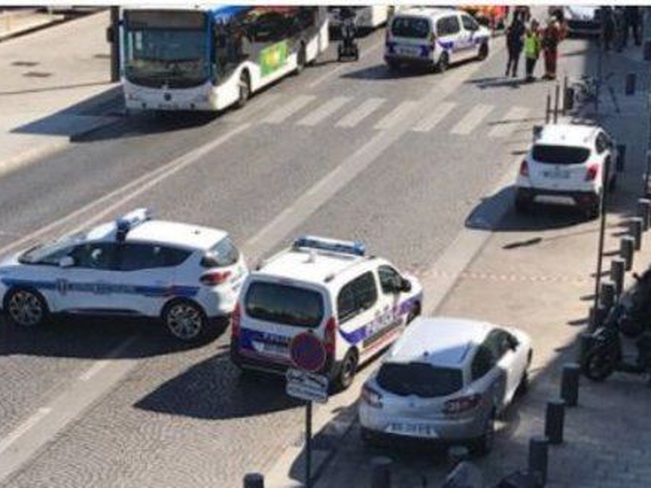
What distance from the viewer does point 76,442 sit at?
58.6ft

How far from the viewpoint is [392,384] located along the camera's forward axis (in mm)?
17185

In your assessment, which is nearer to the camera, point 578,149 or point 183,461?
point 183,461

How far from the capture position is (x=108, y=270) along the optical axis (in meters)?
21.3

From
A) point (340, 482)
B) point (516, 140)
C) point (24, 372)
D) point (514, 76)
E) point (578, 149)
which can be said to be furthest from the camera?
point (514, 76)

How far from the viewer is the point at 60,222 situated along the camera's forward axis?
27.3 meters

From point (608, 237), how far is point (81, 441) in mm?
12160

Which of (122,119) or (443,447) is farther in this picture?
(122,119)

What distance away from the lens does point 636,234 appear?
1011 inches

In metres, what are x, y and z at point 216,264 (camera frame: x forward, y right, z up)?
(21.18, -1.52, -0.28)

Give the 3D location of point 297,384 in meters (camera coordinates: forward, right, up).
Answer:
(15.37, -0.29, -1.42)

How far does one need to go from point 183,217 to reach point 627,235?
792 cm

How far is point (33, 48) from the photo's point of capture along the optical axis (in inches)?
1842

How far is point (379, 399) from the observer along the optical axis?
56.0 ft

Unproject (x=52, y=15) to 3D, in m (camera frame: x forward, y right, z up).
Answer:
(52.83, -9.49, 7.96)

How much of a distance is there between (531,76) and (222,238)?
2141 cm

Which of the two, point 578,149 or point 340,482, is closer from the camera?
point 340,482

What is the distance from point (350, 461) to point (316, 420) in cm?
143

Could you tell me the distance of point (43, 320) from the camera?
854 inches

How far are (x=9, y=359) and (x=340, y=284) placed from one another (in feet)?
15.7

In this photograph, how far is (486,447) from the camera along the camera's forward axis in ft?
56.9

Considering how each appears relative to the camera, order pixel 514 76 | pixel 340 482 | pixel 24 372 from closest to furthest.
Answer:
pixel 340 482 → pixel 24 372 → pixel 514 76

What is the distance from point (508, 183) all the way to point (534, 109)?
7372 millimetres
